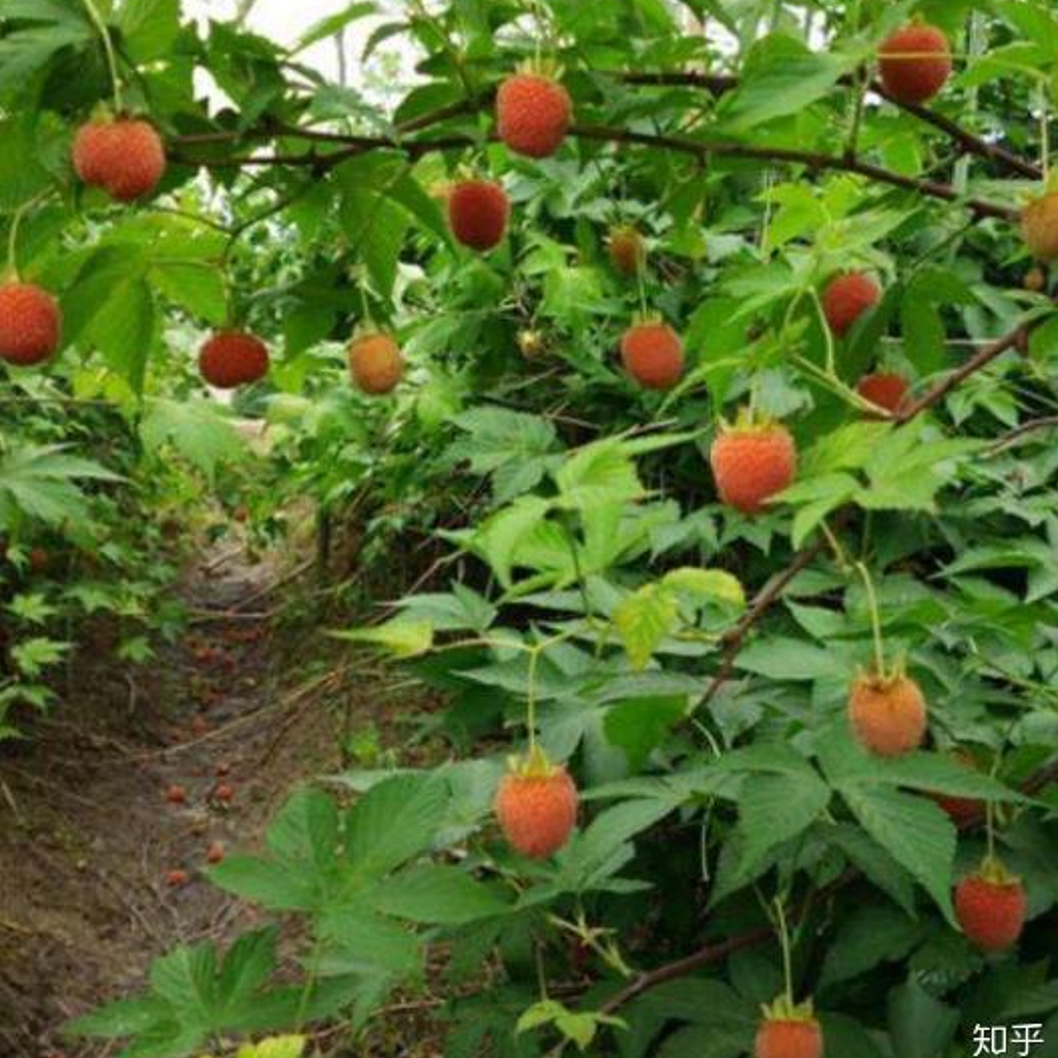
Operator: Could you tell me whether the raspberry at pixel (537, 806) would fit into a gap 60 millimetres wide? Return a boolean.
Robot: True
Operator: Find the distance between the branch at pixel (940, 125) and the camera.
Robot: About 604 millimetres
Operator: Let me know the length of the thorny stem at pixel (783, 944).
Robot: About 32 millimetres
